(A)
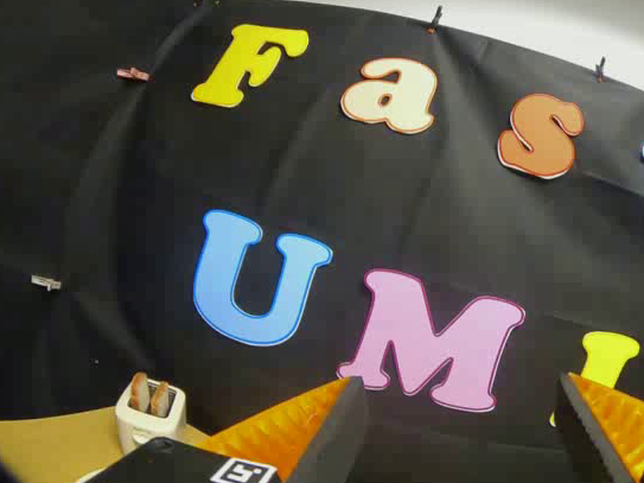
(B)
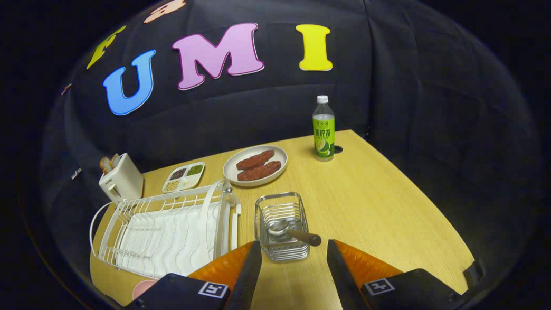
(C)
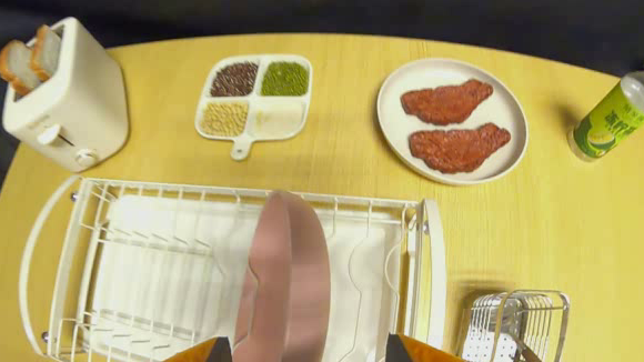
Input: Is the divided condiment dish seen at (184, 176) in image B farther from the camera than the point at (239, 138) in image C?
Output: Yes
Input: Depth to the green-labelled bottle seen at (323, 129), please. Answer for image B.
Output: 44.8 centimetres
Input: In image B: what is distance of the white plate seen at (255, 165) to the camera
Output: 53.2 centimetres
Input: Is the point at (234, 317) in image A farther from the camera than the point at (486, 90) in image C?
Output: Yes
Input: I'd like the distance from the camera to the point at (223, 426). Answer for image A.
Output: 84.2 centimetres
